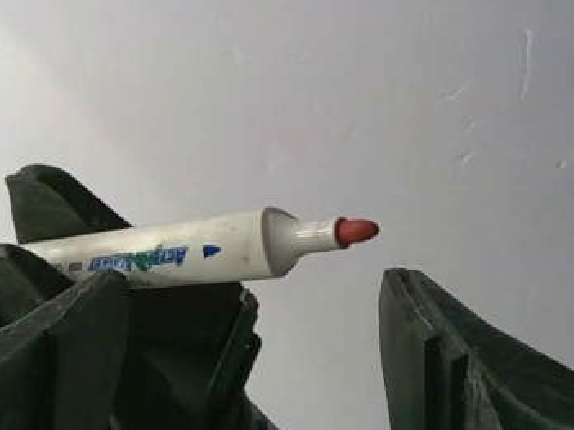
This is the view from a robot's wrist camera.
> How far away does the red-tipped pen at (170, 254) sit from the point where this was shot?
I'd say 0.137 meters.
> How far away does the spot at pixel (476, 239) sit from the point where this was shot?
I'd say 0.643 meters.
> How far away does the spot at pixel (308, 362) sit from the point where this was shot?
I'd say 0.696 meters.
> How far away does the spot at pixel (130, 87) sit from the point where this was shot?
I'd say 0.719 meters.
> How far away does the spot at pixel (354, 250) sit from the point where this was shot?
I'd say 0.674 meters.
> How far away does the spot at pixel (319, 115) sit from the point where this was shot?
I'd say 0.670 meters.
